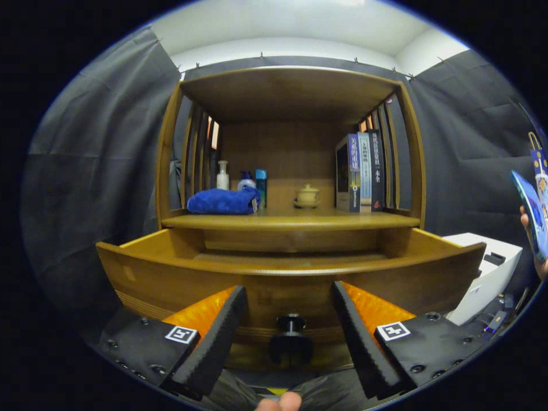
1. Say the depth of the white bottle at (222,175). In inches, please. Just the number.
27.9
2. Checking: how far is the blue bottle at (261,184) from my camera right now? In inches, please. Just the number.
28.2
3. Tell me whether the point at (226,214) is closer to the camera than the small lidded cup at (307,196).
Yes.
4. Could you check if the folded blue towel at (224,202) is closer to the camera than 40 inches?
Yes.
